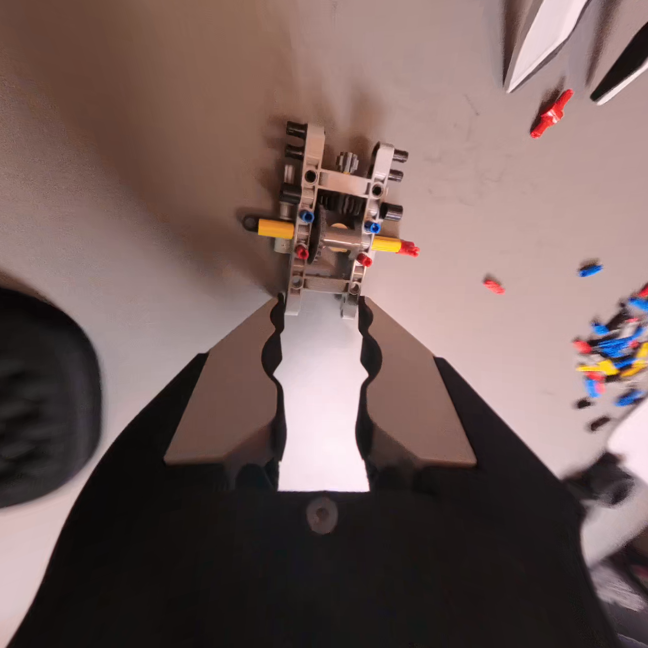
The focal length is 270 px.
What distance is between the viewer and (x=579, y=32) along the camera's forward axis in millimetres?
141

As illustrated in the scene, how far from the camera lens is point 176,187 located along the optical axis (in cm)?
12.8

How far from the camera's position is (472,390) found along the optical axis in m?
0.080

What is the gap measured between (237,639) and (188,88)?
0.172 m

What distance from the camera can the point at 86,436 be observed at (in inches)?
5.82

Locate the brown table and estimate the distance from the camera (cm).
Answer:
(140, 140), 12.0 cm

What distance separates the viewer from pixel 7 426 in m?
0.129

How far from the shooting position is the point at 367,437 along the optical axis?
2.92 inches

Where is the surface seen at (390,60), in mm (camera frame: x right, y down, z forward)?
(32, -125, 129)

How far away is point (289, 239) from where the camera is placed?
0.433 ft

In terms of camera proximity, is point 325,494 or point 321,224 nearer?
point 325,494

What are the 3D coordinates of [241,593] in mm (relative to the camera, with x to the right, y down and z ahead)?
(-12, 40, 41)

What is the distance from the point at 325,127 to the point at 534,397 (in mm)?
253

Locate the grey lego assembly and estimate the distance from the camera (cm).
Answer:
(333, 224), 12.8 cm

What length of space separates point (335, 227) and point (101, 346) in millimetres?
138

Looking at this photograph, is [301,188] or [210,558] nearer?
[210,558]

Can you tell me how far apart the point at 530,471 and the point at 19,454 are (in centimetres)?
21.3

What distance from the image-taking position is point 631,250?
0.195 metres

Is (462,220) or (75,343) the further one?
(462,220)
